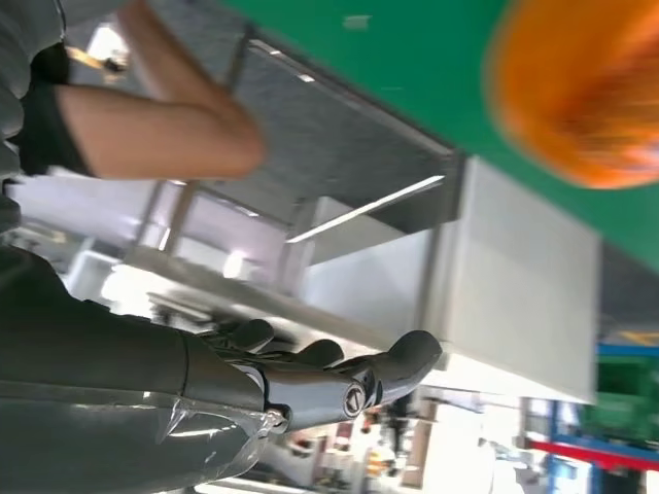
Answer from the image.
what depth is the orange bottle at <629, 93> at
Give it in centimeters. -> About 14.0 cm from the camera.
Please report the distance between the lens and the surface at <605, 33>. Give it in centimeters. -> 13.2 cm from the camera.
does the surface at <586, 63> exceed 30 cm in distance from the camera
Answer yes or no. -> No.
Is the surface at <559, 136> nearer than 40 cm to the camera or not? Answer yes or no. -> Yes.
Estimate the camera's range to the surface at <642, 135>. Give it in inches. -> The camera is 5.9 in from the surface at <642, 135>.
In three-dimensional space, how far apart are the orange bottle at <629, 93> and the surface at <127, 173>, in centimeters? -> approx 75.5 cm
